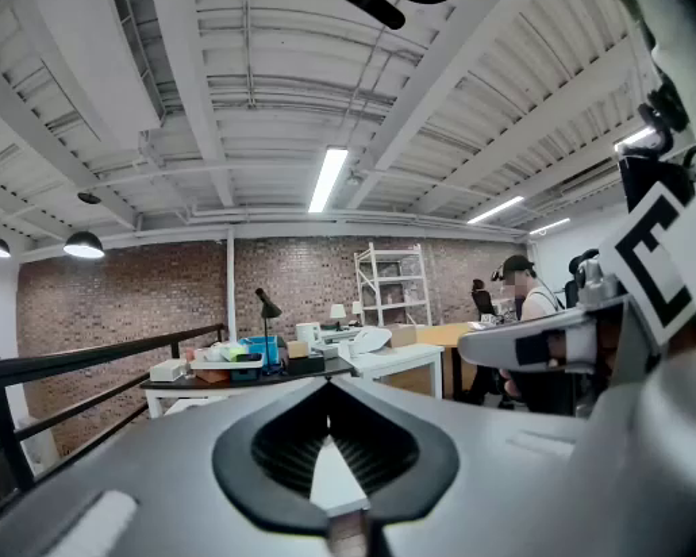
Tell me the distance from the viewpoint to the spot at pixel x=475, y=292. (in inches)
121.4 inches

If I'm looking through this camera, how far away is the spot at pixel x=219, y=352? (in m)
0.945 meters

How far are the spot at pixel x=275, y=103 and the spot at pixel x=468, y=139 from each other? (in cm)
232.7 centimeters

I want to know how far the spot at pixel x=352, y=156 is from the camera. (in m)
2.362 meters

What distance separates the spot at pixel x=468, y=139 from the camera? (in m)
2.181 meters

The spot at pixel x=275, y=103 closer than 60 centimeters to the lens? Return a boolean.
false

